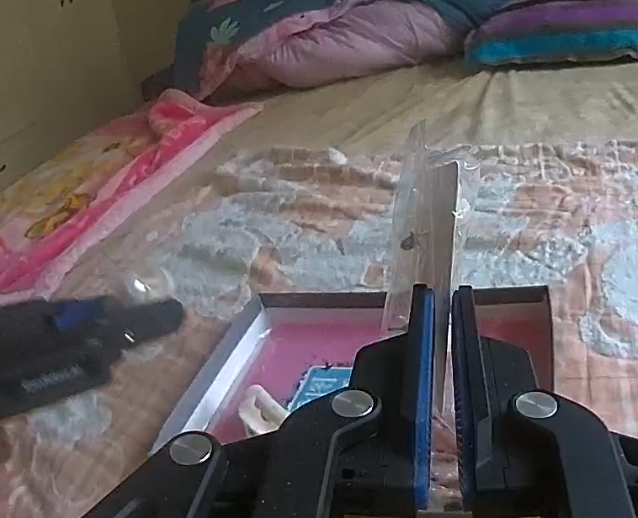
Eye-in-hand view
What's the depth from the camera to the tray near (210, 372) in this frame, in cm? About 47.9 centimeters from the camera.
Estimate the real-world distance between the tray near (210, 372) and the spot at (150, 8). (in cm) It's about 279.0 centimeters.
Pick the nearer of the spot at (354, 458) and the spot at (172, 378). The spot at (354, 458) is in front.
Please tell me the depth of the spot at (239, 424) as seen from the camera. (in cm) 45.2 centimeters.
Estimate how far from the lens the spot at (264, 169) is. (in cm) About 94.4 centimeters from the camera.
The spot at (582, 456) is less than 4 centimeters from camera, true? no
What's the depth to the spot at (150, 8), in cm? The depth is 264.6 centimeters.
